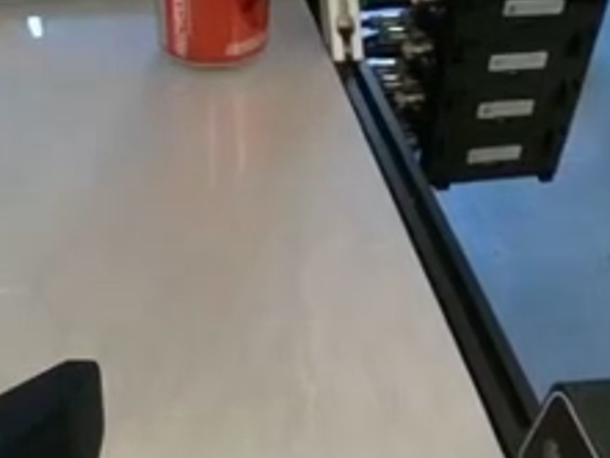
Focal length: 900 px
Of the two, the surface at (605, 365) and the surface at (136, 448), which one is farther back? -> the surface at (605, 365)
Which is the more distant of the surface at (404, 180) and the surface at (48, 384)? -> the surface at (404, 180)
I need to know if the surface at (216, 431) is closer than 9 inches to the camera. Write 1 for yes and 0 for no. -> 0
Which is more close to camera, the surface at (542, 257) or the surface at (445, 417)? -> the surface at (445, 417)
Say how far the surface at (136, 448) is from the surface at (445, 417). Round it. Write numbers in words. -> five inches
